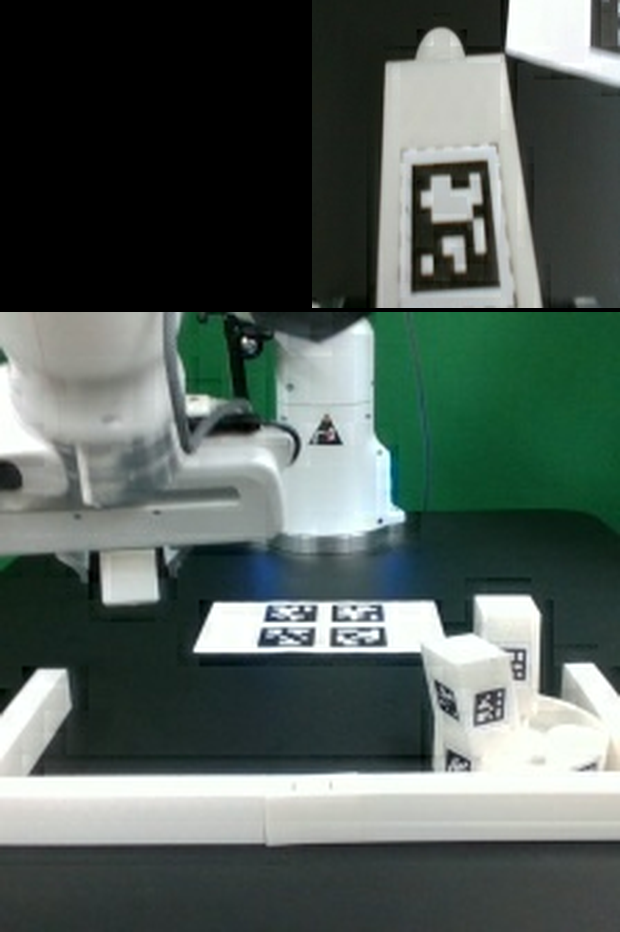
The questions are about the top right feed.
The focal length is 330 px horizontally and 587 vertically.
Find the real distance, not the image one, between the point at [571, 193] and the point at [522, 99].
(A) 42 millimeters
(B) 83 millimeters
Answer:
(A)
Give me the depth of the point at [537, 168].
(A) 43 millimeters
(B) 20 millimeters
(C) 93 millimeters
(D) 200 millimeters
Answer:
(D)
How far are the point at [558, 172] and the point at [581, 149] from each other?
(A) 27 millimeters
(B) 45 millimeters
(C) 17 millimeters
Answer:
(C)
